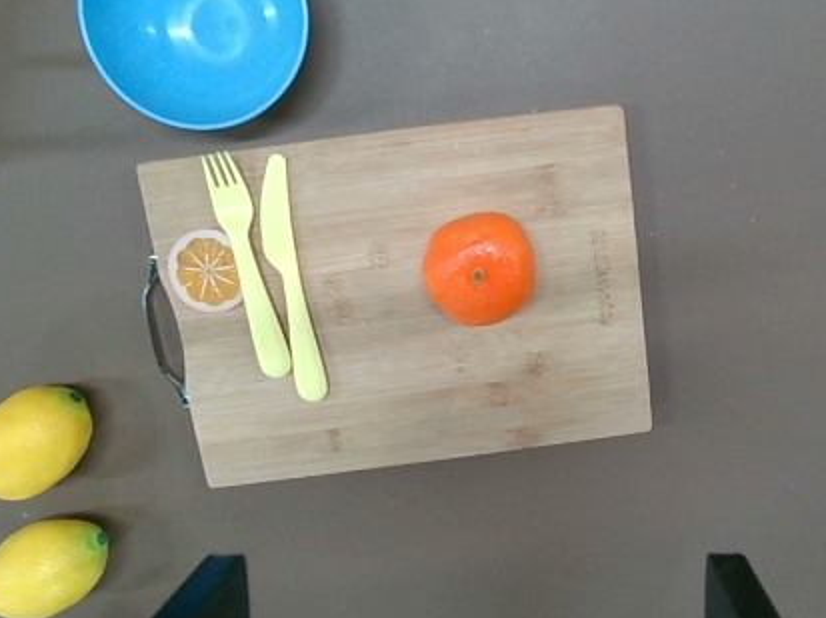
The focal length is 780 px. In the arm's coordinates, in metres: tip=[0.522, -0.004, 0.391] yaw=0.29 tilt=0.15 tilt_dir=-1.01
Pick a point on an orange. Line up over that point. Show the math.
Orange: pixel (479, 259)
Spot straight below the gripper: (489, 256)
Error right in the image ≈ -0.007 m
Error up in the image ≈ -0.002 m
Image right, in the arm's axes = (cos(yaw), sin(yaw)) = (cos(0.29), sin(0.29)) = (0.958, 0.286)
Image up, in the arm's axes = (-sin(yaw), cos(yaw)) = (-0.286, 0.958)
Move = error right × image right + error up × image up = -0.007 × (0.958, 0.286) + (-0.002) × (-0.286, 0.958) = (-0.006, -0.004) m
New position = tip + move = (0.522, -0.004) + (-0.006, -0.004) = (0.516, -0.008) m
Distance to move = √((-0.006)² + (-0.004)²) = 0.007 m
Lined up to begin with (within 0.02 m)? 0.007 < 0.02, so yes
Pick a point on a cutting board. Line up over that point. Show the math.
Cutting board: pixel (427, 389)
Spot straight below the gripper: (489, 256)
Error right in the image ≈ -0.048 m
Error up in the image ≈ -0.107 m
Image right, in the arm's axes = (cos(yaw), sin(yaw)) = (cos(0.29), sin(0.29)) = (0.958, 0.286)
Image up, in the arm's axes = (-sin(yaw), cos(yaw)) = (-0.286, 0.958)
Move = error right × image right + error up × image up = -0.048 × (0.958, 0.286) + (-0.107) × (-0.286, 0.958) = (-0.015, -0.116) m
New position = tip + move = (0.522, -0.004) + (-0.015, -0.116) = (0.507, -0.120) m
Distance to move = √((-0.015)² + (-0.116)²) = 0.117 m
Lined up to begin with (within 0.02 m)? 0.117 ≥ 0.02, so no
